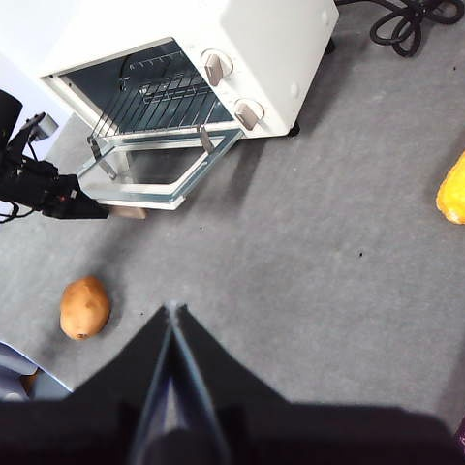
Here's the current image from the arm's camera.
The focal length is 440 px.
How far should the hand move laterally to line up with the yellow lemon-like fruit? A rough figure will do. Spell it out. nine inches right
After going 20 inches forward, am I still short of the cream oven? nope
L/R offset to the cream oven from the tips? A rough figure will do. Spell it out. three inches right
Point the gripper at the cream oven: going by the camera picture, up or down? up
